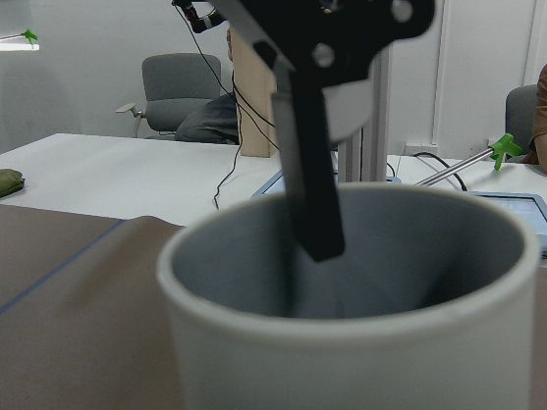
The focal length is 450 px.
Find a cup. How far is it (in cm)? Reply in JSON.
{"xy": [413, 321], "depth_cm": 7.5}
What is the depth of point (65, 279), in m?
0.596
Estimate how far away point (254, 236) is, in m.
0.134
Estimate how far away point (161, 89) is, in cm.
252.1
